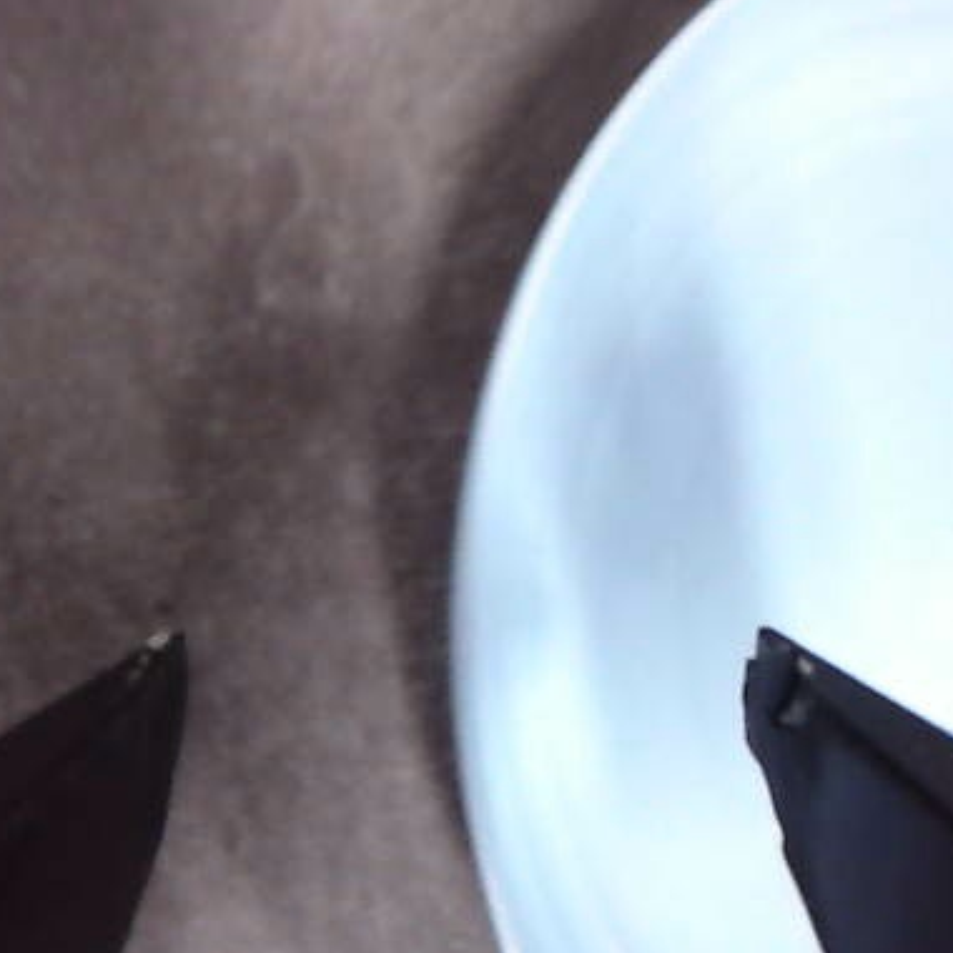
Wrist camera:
how far r the fingers from the plate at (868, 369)
In mm, please. Roughly is fine.
=> My estimate: 76 millimeters.
